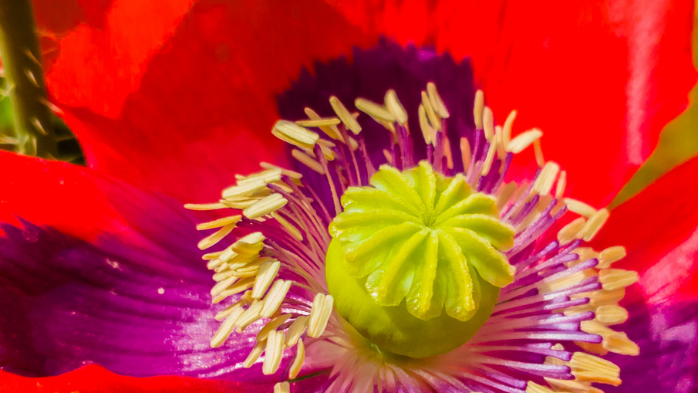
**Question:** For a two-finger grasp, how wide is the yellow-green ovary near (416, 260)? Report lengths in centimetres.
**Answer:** around 1.9 centimetres

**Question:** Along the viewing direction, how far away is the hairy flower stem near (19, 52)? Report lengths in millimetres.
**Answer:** around 149 millimetres

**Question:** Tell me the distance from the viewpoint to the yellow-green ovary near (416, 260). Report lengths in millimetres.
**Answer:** around 158 millimetres

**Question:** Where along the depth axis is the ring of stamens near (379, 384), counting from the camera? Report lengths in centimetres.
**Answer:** around 16.2 centimetres

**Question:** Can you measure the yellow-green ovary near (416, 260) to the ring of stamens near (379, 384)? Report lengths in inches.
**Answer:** around 0.6 inches

